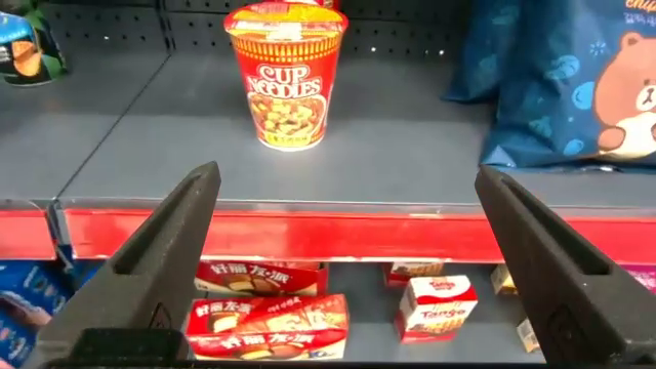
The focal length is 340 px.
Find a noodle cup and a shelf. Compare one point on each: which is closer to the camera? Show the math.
Noodle cup: pixel (287, 76), depth ≈ 24.7 cm
Shelf: pixel (411, 144), depth ≈ 31.8 cm
Compare the depths: 24.7 < 31.8
Closer to the camera: noodle cup
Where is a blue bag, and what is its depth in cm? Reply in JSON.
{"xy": [574, 83], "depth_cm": 24.7}
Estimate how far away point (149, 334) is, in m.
0.061
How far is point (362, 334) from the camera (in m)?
0.599
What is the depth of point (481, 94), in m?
0.365
